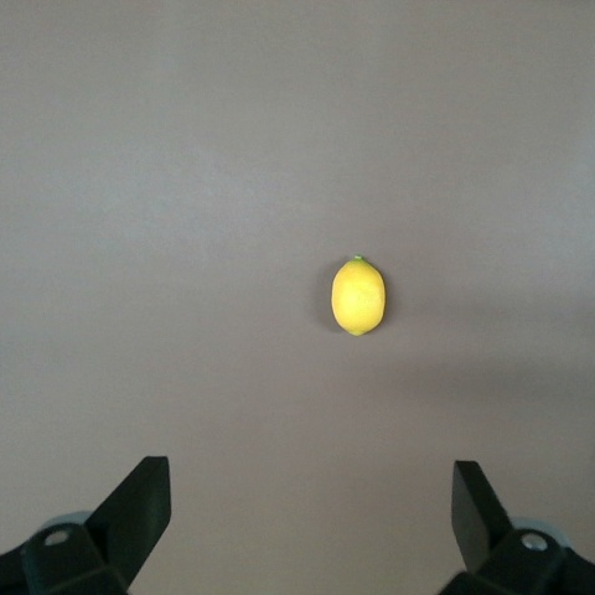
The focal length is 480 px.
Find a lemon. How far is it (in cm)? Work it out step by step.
Position in the image: (360, 296)
Edge pixels: (336, 275), (381, 321)
Size in pixels = √((381 − 336)² + (321 − 275)²) = 64 px
Actual size ≈ 7.5 cm
Distance = focal length × actual size / size in pixels = 480 × 7.5 / 64 = 56.2 cm
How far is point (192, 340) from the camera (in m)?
0.605
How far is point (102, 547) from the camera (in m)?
0.115
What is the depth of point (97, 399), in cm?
61.2
